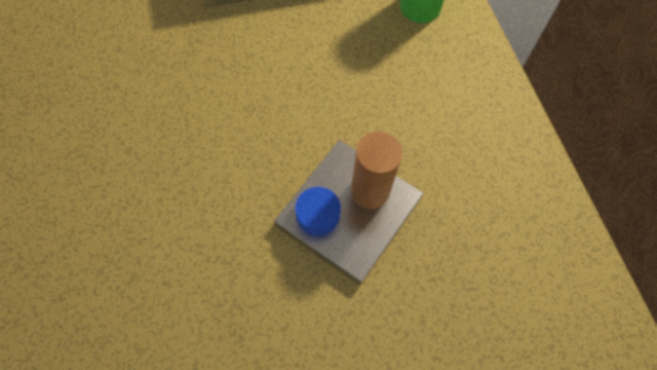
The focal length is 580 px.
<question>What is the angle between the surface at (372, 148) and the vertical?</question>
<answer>Roughly 90 deg.</answer>
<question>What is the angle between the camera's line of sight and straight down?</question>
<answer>Roughly 24 deg.</answer>
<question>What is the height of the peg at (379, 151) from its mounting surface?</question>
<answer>Roughly 0.05 meters.</answer>
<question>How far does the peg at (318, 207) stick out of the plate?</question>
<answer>Roughly 0.01 meters.</answer>
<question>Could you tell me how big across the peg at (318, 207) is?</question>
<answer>Roughly 0.03 meters.</answer>
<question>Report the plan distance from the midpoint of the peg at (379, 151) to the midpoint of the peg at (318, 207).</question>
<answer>Roughly 0.04 meters.</answer>
